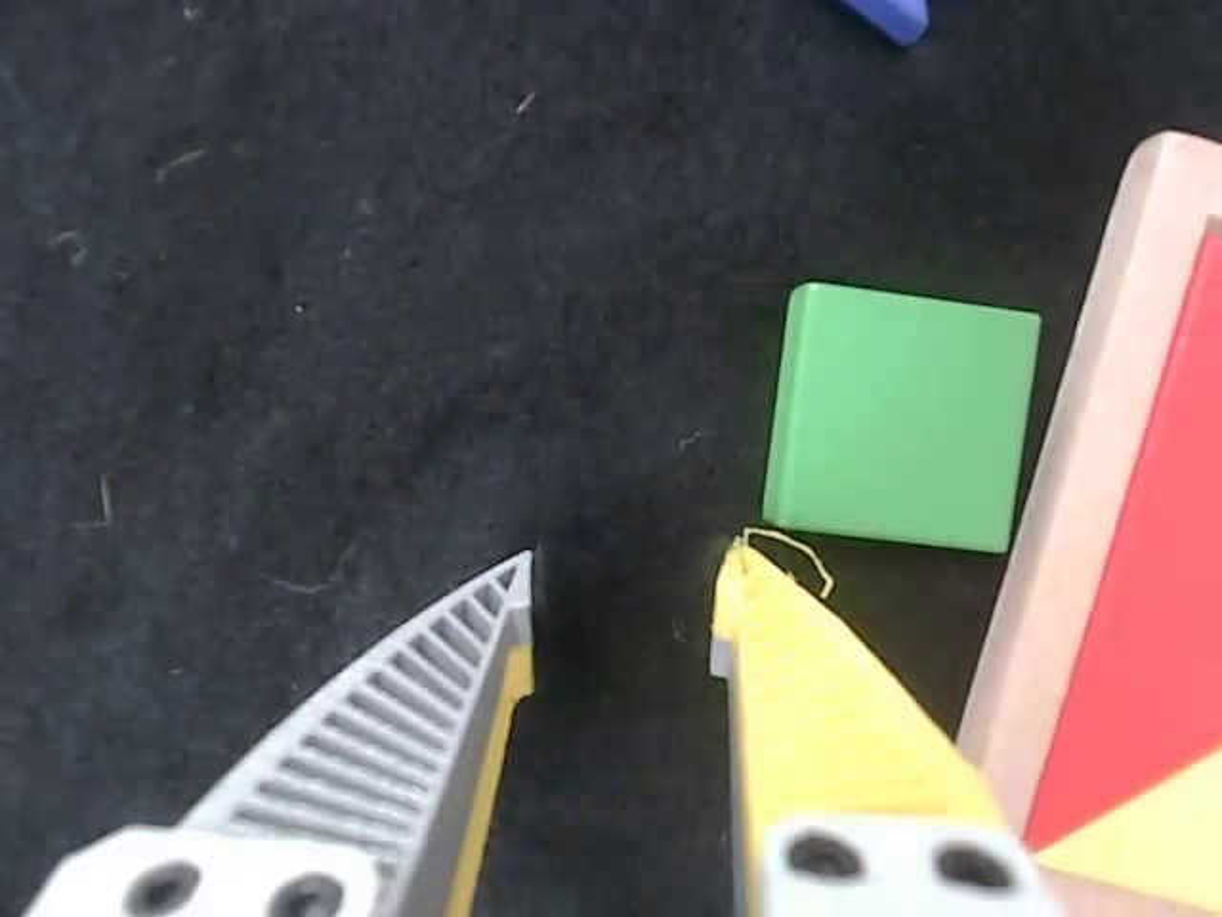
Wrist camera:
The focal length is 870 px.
The width across the green square @ column 898, row 409 works out to 3.5 cm.
